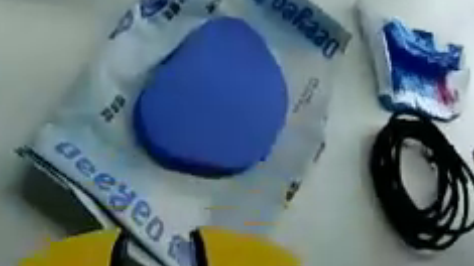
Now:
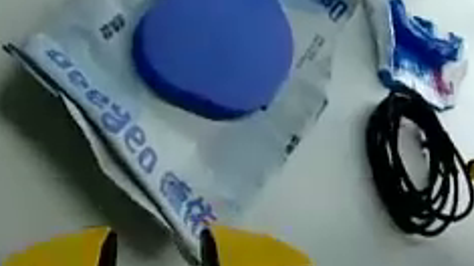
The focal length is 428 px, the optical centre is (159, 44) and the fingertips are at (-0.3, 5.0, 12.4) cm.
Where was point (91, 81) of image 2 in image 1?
[98, 165]
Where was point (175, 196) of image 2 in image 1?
[182, 256]
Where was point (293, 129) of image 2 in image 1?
[292, 176]
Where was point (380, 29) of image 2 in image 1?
[376, 56]
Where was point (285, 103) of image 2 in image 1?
[283, 151]
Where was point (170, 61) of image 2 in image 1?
[170, 132]
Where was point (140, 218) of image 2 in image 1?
out of view
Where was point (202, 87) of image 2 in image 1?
[202, 151]
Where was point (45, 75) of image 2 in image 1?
[55, 170]
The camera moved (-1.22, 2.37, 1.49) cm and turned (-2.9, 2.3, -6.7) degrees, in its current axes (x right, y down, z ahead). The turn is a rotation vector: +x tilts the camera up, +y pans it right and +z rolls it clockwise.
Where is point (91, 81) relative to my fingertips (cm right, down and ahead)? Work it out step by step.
Match in image 1: (98, 165)
Lens distortion: small
Without the rotation = (98, 165) rotated by (2.9, -2.3, 6.7) degrees = (69, 134)
Disparity in y = 134 - 81 = 53 px
Pixels from centre = 134 - 44 = 90 px
Depth = (focal length * move down - pixels from centre * move ahead) / disparity = (428 * 2.37 - 90 * 1.49) / 53 = (1014.36 - 134.1) / 53 = 880.26 / 53 = 16.6 cm
Right of the camera = (x - centre x) * depth / focal length = (91 - 159) * 16.6 / 428 = -2.6 cm
Down from the camera = (y - centre y) * depth / focal length = (81 - 44) * 16.6 / 428 = 1.4 cm
From the fingertips = (right, down, depth) - fingertips = (-2.6, 1.4, 16.6) - (-0.3, 5.0, 12.4) = (-2.3, -3.6, 4.2) cm
Between the fingers? no
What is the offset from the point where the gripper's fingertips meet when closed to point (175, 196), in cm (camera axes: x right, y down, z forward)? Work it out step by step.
Match in image 1: (182, 256)
Lens distortion: too large to triangulate
Depth by eye ~ 14.5 cm
Right of the camera ~ 0.6 cm
Down from the camera ~ 5.4 cm
From the fingertips = (right, down, depth) - fingertips = (0.6, 5.4, 14.5) - (-0.3, 5.0, 12.4) = (0.9, 0.4, 2.1) cm
Between the fingers? no
